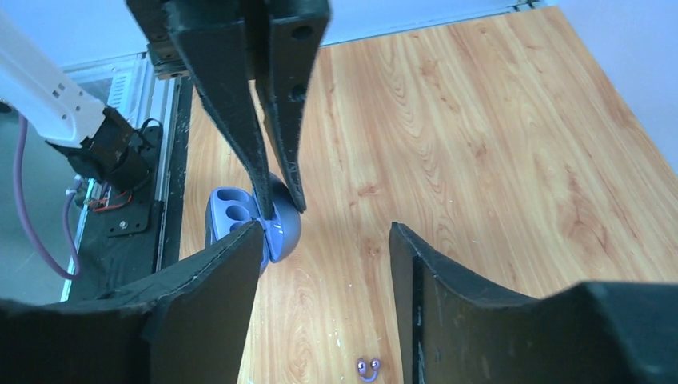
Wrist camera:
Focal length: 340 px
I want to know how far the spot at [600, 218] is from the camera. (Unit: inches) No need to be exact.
18

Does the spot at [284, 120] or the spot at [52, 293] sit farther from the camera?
spot at [52, 293]

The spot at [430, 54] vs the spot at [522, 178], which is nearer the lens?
spot at [522, 178]

